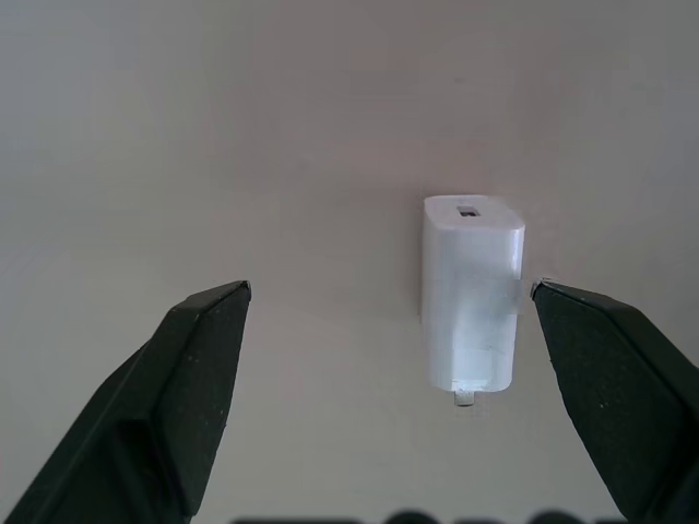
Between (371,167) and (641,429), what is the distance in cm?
8.7

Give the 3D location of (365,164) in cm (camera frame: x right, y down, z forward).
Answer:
(0.4, -2.8, 12.2)

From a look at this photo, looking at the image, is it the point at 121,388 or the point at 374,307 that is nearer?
the point at 121,388

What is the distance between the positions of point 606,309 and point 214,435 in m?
0.07

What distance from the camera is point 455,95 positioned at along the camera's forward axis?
11.3cm

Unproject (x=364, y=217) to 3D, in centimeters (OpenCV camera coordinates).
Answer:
(0.4, -1.4, 12.9)

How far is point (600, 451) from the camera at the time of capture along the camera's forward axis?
7.6 centimetres

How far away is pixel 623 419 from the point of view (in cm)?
7.0

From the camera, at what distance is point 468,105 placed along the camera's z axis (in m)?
0.11

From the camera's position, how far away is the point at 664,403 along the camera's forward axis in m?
0.06

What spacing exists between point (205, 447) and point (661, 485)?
72mm

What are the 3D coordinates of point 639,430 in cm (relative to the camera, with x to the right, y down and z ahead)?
(4.5, 2.6, 6.7)

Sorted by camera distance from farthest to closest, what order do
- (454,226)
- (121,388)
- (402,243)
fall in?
(402,243) > (454,226) > (121,388)

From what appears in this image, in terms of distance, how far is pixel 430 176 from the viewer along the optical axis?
4.82 inches

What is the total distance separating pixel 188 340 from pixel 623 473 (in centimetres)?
7.5

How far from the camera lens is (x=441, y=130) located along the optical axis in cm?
11.7

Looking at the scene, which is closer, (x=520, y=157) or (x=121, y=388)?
(x=121, y=388)

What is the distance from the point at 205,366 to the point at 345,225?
0.07 m

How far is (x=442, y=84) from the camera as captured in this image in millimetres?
112

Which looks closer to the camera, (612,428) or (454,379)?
(612,428)

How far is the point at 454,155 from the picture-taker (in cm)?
11.9

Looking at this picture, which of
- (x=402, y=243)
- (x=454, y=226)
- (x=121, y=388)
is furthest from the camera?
(x=402, y=243)
